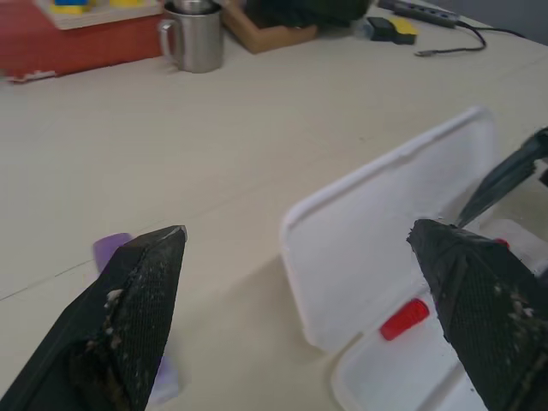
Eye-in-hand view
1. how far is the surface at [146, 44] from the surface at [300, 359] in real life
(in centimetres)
42.1 cm
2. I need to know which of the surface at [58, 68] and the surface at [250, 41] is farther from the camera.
the surface at [250, 41]
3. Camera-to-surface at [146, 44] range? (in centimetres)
43.2 cm
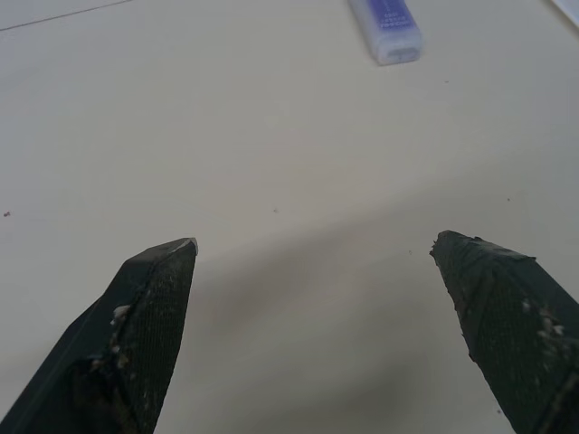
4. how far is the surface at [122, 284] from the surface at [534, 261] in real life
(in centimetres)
8.3 cm
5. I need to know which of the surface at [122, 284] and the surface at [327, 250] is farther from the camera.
the surface at [327, 250]
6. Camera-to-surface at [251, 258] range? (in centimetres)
14.6 cm
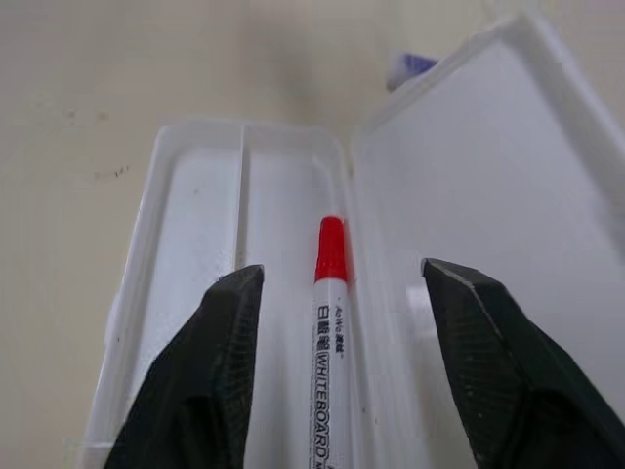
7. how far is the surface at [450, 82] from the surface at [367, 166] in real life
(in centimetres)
5.3 cm
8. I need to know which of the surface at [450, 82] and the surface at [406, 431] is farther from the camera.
the surface at [450, 82]
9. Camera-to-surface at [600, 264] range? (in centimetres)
9.2 cm
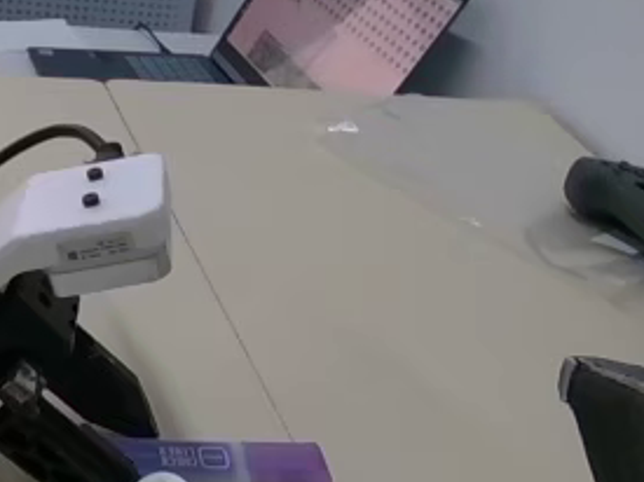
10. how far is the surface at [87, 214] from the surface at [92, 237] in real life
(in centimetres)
0.8 cm
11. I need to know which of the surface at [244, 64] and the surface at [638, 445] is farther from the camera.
the surface at [244, 64]
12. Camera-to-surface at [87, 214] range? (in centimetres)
29.5 cm
